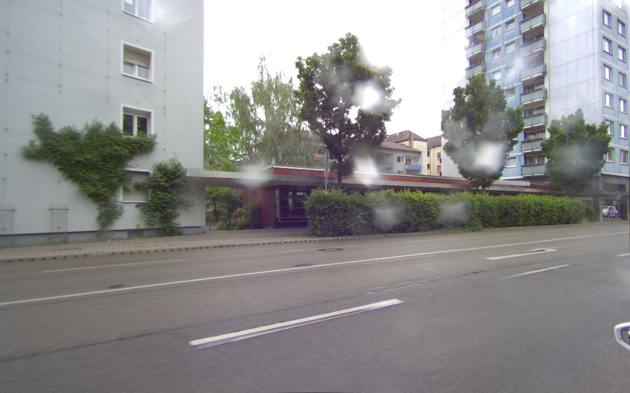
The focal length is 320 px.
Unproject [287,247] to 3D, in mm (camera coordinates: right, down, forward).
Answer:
(-1007, 1608, 11045)

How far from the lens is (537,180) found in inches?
1393

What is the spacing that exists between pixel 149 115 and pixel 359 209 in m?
11.3

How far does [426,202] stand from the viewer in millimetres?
19354

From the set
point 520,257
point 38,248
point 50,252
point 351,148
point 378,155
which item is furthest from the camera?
point 378,155

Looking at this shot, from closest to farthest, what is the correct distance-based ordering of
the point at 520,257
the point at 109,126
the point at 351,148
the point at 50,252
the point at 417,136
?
the point at 520,257
the point at 50,252
the point at 109,126
the point at 351,148
the point at 417,136

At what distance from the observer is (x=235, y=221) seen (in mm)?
22047

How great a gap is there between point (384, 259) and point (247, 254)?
3984mm

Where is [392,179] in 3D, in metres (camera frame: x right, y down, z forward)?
(5.01, -1.26, 21.67)

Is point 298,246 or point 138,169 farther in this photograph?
point 138,169

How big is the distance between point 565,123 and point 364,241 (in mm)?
28797

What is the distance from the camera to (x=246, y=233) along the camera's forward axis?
1622 centimetres

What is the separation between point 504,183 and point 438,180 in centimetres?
976

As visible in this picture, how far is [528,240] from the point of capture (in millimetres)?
12591

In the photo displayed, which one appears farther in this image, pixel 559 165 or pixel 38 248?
pixel 559 165

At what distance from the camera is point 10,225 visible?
1182 cm

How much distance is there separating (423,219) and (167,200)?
14.1 m

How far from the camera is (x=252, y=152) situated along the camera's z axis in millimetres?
37846

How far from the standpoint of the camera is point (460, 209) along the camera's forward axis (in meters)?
21.1

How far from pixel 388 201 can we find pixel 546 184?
28.7 meters

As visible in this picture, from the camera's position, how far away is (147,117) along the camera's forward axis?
15.4 m

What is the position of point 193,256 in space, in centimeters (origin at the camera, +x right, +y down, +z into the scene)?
(-361, 161, 944)

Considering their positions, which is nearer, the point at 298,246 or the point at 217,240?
the point at 298,246
